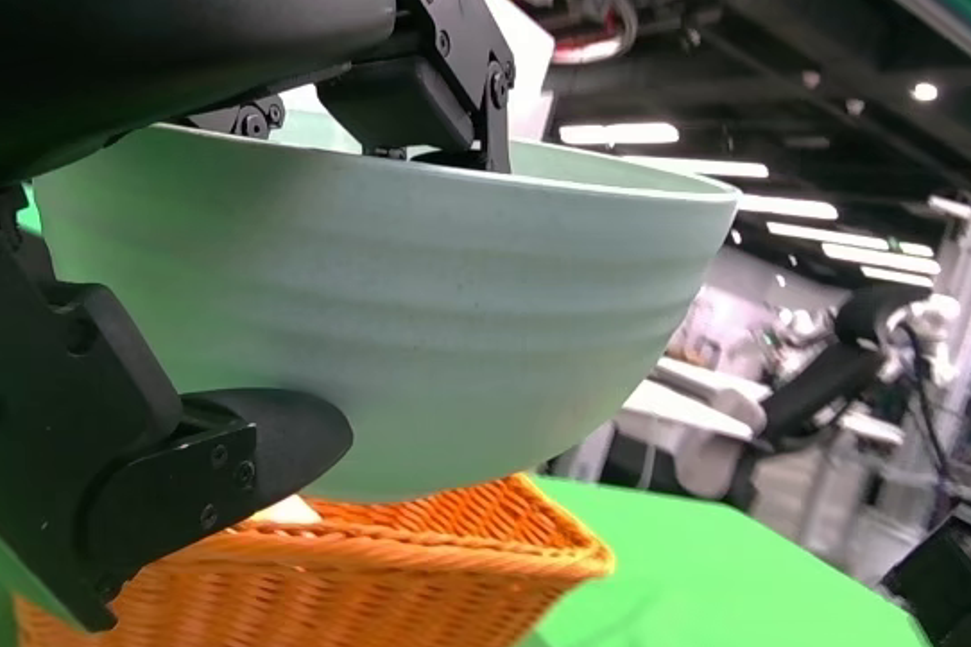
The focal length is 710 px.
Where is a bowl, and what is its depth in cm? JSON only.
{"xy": [400, 303], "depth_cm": 10.2}
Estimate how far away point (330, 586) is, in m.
0.28
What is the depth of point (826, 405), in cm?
170.1
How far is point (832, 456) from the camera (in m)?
2.64
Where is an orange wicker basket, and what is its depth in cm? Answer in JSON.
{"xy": [344, 570], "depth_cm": 27.3}
